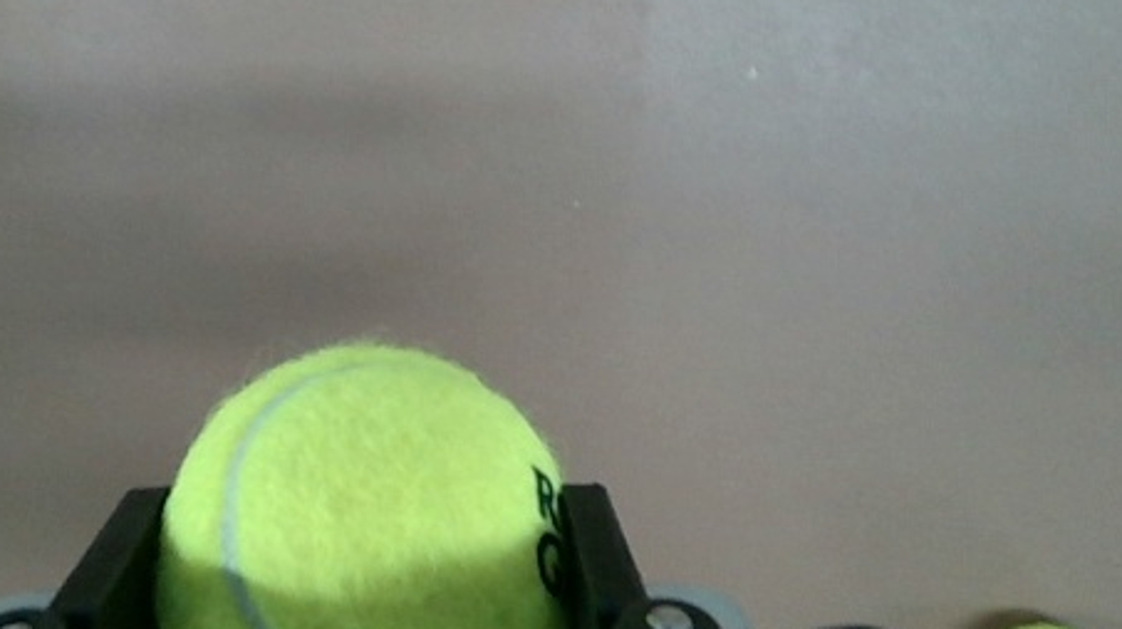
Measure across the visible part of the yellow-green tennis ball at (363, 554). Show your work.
Real size ≈ 5.7 cm
Edges: (162, 554), (558, 554)
Size in the image = 558 - 162 = 396 px
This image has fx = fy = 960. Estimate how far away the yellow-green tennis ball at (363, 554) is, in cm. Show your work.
Depth = focal length × real size / size in the image = 960 × 5.7 / 396 = 13.8 cm
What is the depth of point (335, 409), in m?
0.143
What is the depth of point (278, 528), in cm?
13.1
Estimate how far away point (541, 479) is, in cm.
14.6
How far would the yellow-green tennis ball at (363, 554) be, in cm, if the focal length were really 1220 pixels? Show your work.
Depth = focal length × real size / size in the image = 1220 × 5.7 / 396 = 17.6 cm
